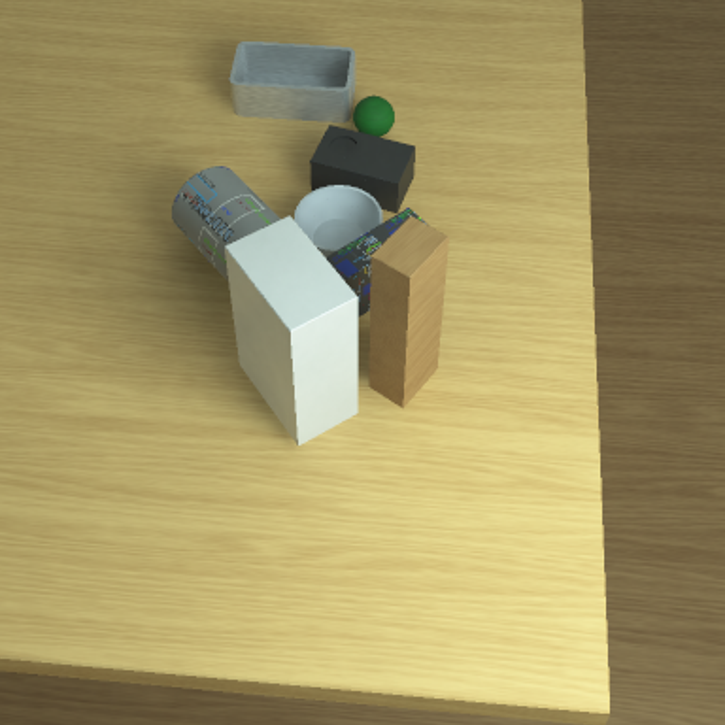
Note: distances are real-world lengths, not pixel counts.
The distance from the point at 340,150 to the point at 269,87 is 114 mm.
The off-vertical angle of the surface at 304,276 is 90°.
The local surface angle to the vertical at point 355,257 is 89°.
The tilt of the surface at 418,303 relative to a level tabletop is 90°.
